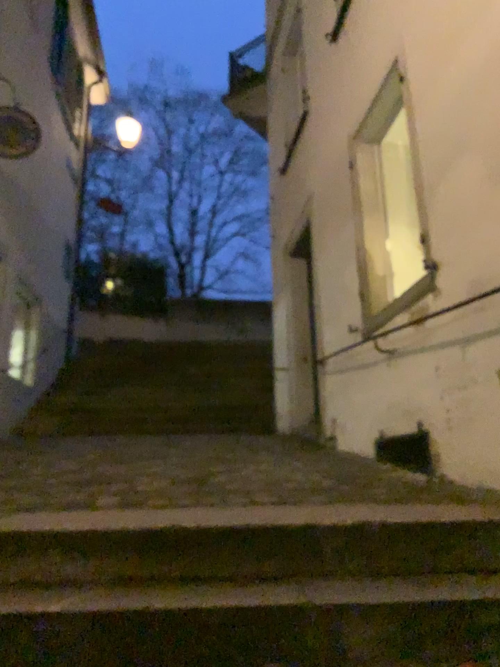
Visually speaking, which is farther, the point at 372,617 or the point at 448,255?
the point at 448,255

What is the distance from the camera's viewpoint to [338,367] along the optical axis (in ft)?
15.1

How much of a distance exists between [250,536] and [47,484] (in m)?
1.27

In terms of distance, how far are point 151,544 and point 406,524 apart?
2.67ft

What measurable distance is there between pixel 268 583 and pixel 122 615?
43 cm

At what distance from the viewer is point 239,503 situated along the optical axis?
210cm

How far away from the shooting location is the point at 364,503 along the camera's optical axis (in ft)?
6.91

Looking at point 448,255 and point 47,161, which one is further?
point 47,161

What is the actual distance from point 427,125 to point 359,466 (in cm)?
198

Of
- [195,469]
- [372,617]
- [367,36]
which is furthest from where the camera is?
[367,36]

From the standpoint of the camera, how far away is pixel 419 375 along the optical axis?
310cm

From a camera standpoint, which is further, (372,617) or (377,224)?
(377,224)

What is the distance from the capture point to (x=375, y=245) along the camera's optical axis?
432cm

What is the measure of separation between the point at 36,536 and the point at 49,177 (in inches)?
95.6

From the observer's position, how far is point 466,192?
2719mm

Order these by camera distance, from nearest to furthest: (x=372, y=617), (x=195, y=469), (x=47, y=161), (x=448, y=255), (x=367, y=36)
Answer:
(x=372, y=617) → (x=448, y=255) → (x=195, y=469) → (x=47, y=161) → (x=367, y=36)

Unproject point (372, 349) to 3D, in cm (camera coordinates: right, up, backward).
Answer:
(84, -15, -384)

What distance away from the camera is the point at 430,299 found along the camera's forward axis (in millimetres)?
3045

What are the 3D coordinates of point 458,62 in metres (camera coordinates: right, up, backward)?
(1.03, 1.30, -2.78)

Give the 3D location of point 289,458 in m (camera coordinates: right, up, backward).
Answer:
(0.27, -0.87, -3.72)

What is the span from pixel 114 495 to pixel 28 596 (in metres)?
0.71

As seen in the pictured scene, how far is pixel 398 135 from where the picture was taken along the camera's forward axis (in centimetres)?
418

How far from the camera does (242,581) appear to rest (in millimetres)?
1675
